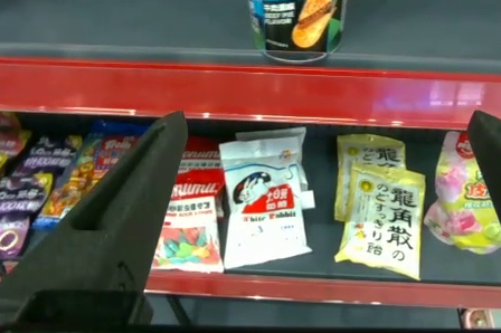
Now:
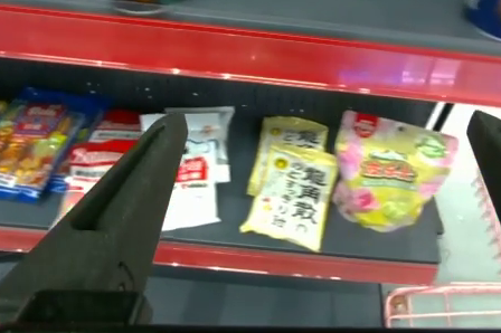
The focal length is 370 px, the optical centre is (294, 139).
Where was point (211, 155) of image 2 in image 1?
[296, 182]
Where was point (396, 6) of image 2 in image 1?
out of view
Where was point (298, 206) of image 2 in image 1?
[392, 231]
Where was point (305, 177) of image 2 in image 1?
[393, 198]
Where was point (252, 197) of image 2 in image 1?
[341, 223]
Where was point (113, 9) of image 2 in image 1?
[271, 59]
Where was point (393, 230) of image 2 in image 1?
[492, 252]
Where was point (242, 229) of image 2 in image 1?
[336, 259]
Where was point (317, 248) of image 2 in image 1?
[417, 275]
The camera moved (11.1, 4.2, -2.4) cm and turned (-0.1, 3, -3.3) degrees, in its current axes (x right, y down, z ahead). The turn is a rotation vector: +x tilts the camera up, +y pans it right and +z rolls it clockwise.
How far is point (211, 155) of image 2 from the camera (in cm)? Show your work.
Match in image 1: (296, 182)
Lens distortion: small
Without the rotation = (296, 182) rotated by (0.1, -3, 3.3) degrees = (274, 181)
Disparity in x = 274 - 211 = 63 px
Pixels from centre = 274 - 294 = -20 px
Depth = (focal length * move right - pixels from centre * move ahead) / disparity = (370 * 11.1 - (-20) * (-2.4)) / 63 = (4107 - 48) / 63 = 4059 / 63 = 64.4 cm
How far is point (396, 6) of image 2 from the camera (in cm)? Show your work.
Match in image 1: out of view, so can't triangulate
Depth ≈ 32.0 cm
